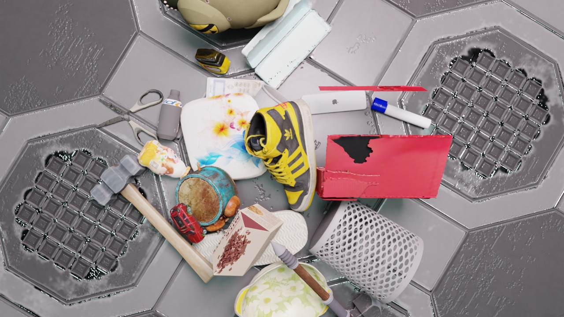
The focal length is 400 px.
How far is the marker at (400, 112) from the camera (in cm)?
90.8
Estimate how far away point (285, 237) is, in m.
0.86
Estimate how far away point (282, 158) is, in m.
0.77
